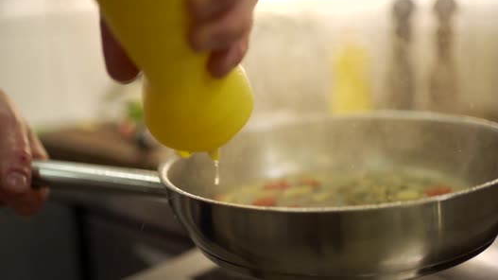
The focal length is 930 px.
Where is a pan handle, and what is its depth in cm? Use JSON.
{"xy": [96, 178], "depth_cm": 65.5}
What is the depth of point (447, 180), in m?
0.71
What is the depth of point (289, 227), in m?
0.53
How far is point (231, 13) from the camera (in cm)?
48.1
